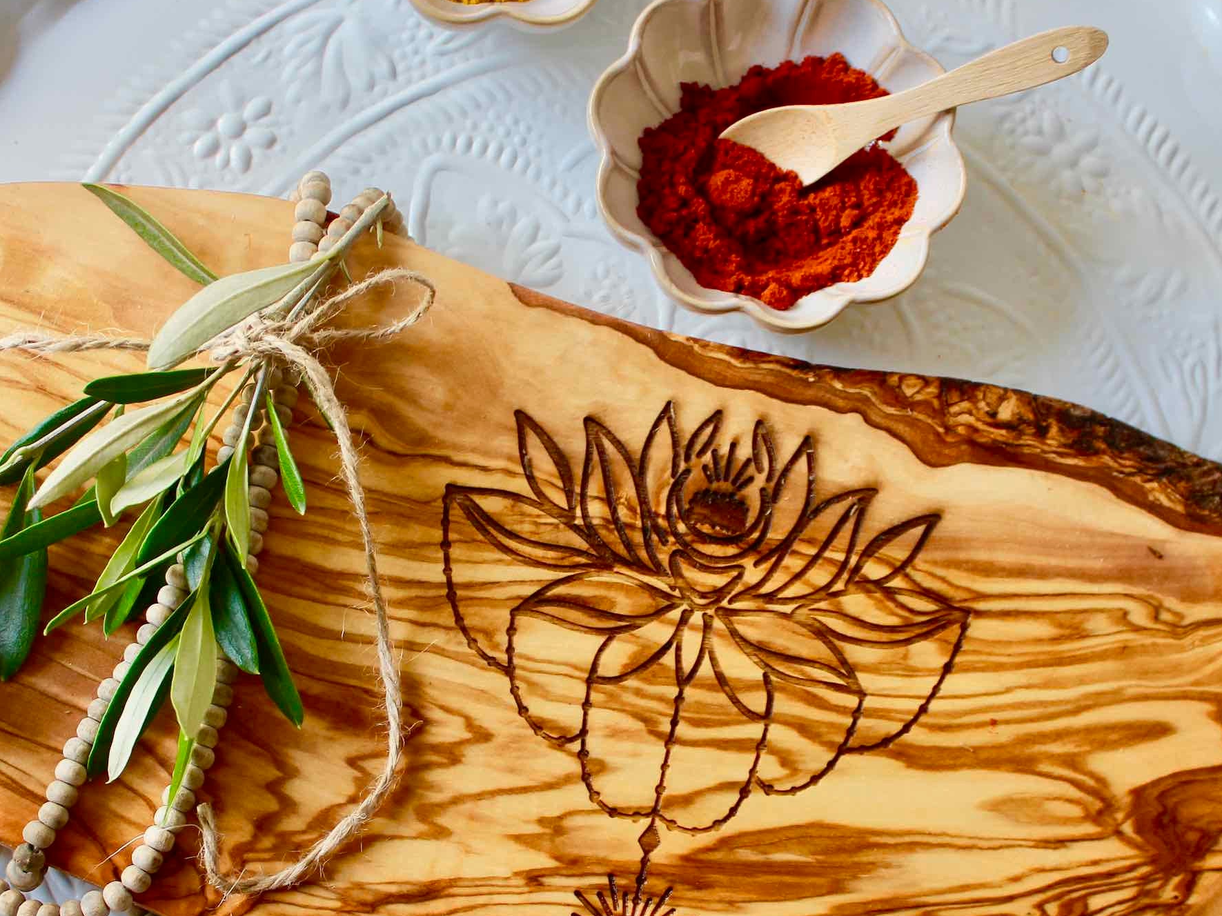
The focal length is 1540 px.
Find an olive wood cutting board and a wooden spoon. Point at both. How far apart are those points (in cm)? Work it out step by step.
Olive wood cutting board: at (694, 705), depth: about 33.6 cm
Wooden spoon: at (874, 119), depth: about 35.9 cm
Gap in the image plane: about 14.0 cm
Depth gap = 35.9 - 33.6 = 2.3 cm
Distance = sqrt(gap in the image plane^2 + depth gap^2) = sqrt(14.0^2 + 2.3^2) = 14.2 cm
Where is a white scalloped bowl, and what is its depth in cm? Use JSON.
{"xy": [723, 57], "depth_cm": 37.5}
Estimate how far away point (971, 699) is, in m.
0.337
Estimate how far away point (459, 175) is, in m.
0.384
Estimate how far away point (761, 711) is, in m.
0.336
